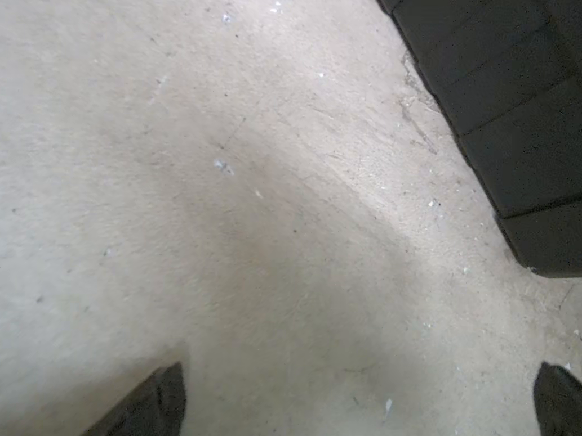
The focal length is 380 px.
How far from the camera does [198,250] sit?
0.393 ft

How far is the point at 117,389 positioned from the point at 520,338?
16.1 centimetres

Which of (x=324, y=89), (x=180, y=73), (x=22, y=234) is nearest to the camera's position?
(x=22, y=234)

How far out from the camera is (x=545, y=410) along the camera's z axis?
0.090 meters

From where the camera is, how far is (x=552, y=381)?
8.5 cm

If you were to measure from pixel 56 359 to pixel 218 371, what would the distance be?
0.037m

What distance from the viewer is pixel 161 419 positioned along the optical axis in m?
0.098

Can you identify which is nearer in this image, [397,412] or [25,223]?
[25,223]

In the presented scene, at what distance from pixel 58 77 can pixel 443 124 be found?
0.150 meters

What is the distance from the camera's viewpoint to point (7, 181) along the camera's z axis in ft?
0.348

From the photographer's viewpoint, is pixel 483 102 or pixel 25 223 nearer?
pixel 25 223

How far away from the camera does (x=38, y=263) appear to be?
4.15 inches

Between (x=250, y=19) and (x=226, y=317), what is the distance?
0.099 metres

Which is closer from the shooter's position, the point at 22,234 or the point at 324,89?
the point at 22,234

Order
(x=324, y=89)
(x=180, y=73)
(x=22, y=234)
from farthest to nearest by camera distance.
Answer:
1. (x=324, y=89)
2. (x=180, y=73)
3. (x=22, y=234)

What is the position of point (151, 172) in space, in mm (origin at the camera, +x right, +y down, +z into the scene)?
(-39, -13, 119)

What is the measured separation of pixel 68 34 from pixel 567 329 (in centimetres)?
24.2

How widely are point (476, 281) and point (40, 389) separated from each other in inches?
5.99

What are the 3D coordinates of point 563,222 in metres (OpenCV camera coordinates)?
(0.115, 0.002, 0.142)

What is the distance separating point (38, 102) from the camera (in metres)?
0.111

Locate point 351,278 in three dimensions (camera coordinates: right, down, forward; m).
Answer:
(0.023, 0.020, 0.138)

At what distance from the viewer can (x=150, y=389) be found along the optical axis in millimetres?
96

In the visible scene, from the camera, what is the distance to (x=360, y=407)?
5.14 inches
